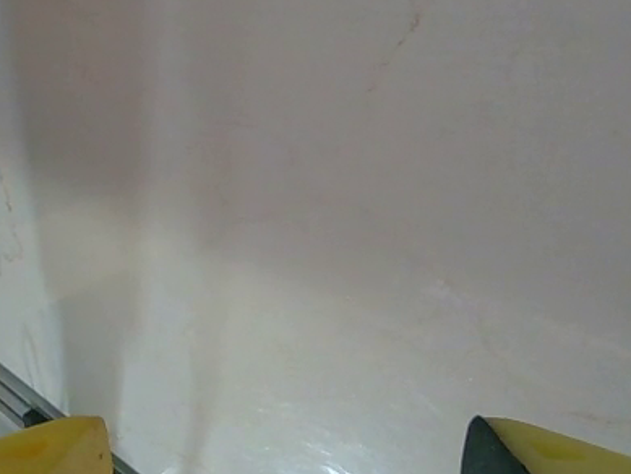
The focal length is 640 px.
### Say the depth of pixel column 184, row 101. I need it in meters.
~0.311 m

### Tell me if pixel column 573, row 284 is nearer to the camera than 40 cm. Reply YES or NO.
YES

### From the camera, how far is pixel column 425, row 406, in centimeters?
~27.8 cm

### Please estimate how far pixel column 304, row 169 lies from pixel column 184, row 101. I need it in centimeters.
~7.9 cm

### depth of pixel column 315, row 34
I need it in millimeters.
~248 mm

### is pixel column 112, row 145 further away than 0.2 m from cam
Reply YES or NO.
YES

